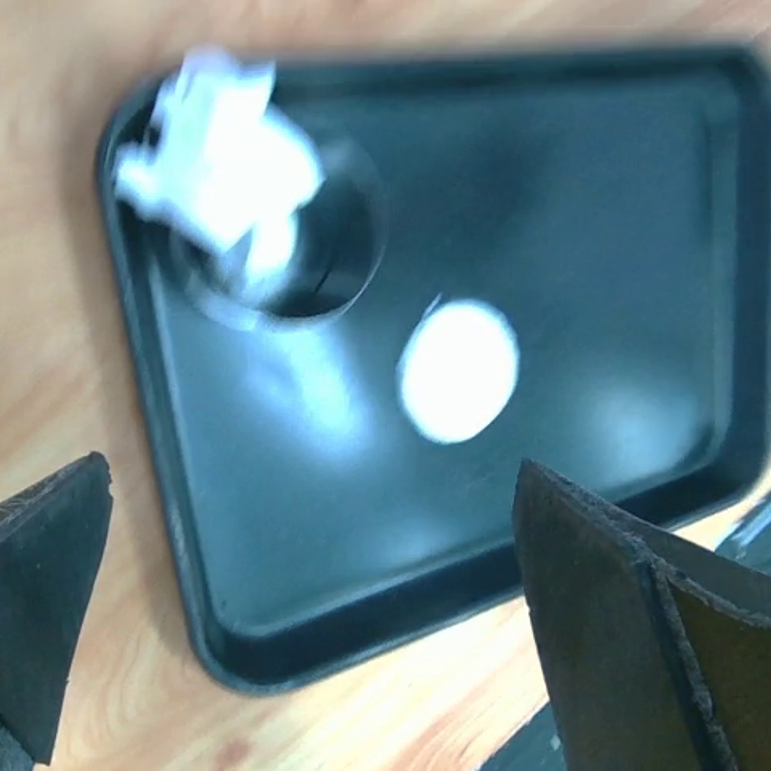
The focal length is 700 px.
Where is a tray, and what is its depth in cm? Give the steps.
Pixel: (571, 169)
Endpoints: (422, 59), (518, 592)
Apparent size = sqrt((518 - 422)^2 + (592 - 59)^2) = 542 px
Real size ≈ 24.1 cm
Depth = focal length * real size / apparent size = 700 * 24.1 / 542 = 31.1 cm
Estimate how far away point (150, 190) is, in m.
0.223
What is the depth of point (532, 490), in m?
0.135
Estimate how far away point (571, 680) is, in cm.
11.4
